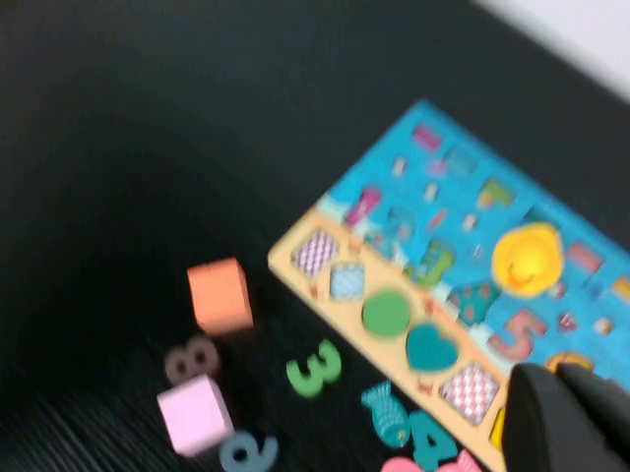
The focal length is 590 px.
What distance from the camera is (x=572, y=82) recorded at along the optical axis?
0.52 m

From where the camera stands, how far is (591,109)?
50.9 centimetres

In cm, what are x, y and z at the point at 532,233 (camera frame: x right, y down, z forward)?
(17.2, -0.7, 45.8)

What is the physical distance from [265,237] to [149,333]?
0.386ft

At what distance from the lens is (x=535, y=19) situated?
528 mm

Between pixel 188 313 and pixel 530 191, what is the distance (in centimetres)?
29.0

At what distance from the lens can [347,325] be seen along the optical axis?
452 millimetres

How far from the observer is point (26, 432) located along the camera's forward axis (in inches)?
17.31

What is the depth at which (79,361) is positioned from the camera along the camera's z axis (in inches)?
17.97

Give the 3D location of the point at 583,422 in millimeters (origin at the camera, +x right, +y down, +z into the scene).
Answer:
(41, 27, 89)

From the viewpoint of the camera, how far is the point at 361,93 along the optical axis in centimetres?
52.9

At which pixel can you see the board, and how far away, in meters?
[433, 167], 0.498 meters

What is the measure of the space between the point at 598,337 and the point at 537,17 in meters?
0.28

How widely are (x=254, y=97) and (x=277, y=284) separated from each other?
0.18 m

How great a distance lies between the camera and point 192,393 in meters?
0.41
